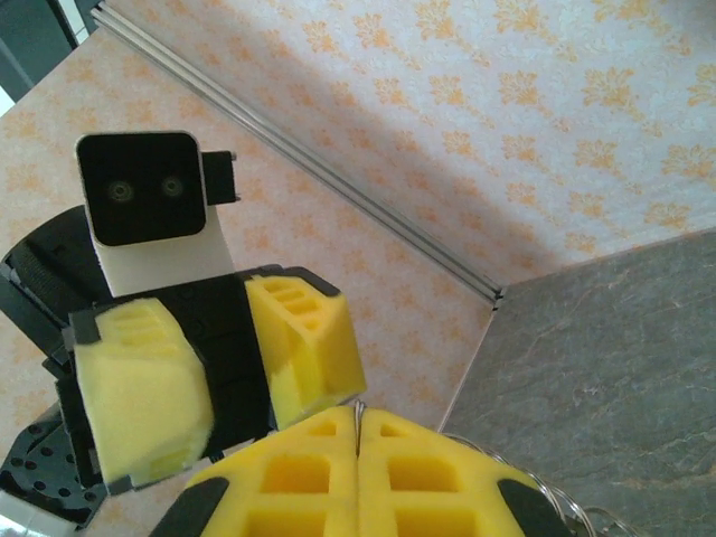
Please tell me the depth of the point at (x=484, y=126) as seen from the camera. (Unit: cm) 58.4 centimetres
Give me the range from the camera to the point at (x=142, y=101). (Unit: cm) 81.2 centimetres
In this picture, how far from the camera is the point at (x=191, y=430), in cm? 10.9 centimetres
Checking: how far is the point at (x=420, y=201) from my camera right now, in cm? 82.0 centimetres
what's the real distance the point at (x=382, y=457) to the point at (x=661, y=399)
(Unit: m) 0.492 metres
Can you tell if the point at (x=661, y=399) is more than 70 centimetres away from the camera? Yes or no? No
